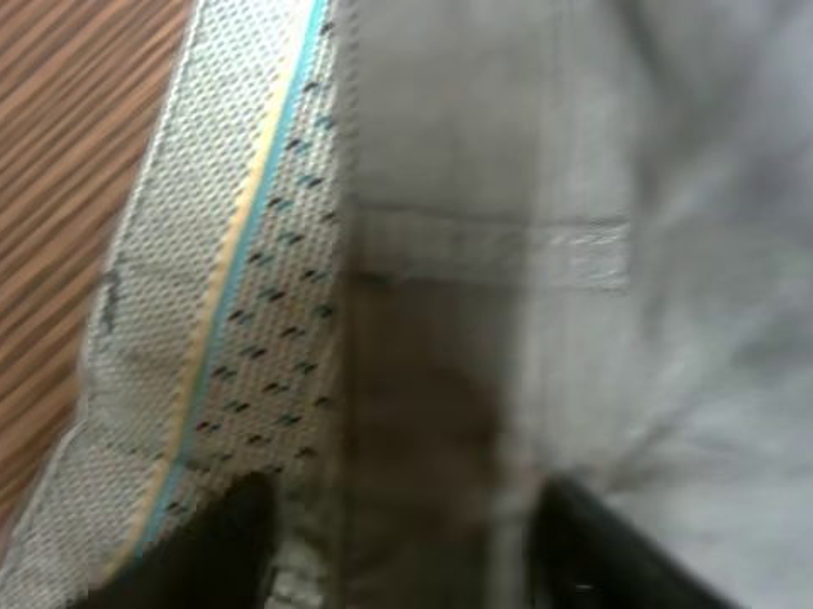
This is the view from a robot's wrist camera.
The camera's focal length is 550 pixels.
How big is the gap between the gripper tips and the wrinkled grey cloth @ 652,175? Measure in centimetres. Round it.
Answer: 7
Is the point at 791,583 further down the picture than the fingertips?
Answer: yes
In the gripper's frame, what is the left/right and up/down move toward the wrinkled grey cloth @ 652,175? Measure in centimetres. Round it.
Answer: 4 right, 5 up
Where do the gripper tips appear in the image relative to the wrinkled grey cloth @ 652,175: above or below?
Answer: below
